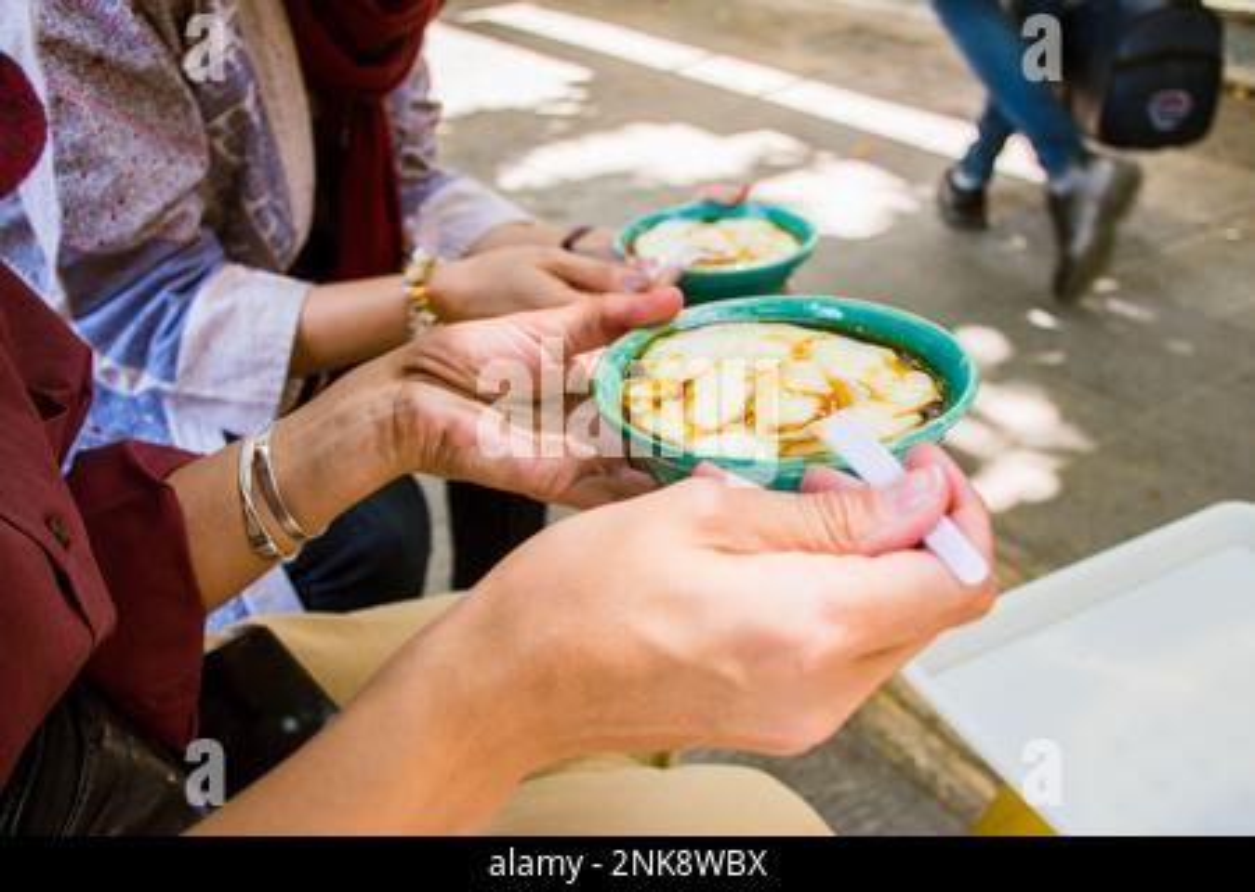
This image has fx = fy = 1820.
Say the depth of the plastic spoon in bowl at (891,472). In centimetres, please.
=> 55.5cm
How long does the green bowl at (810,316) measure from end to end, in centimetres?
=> 13.6cm
